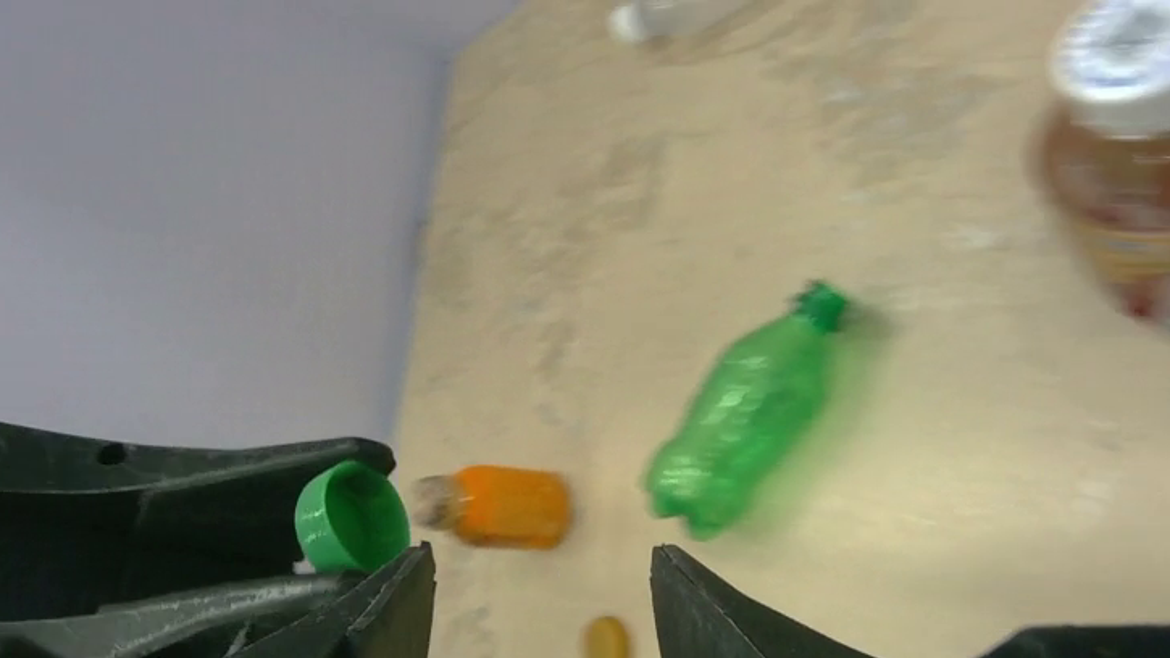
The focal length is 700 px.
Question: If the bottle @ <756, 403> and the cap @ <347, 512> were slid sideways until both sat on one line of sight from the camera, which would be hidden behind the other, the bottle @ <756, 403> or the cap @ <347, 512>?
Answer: the bottle

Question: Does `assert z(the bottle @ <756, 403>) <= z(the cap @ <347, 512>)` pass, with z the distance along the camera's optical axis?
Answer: no

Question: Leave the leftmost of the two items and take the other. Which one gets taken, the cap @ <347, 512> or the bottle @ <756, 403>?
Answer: the bottle

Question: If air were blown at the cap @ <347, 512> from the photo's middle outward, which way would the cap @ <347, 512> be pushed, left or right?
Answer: left

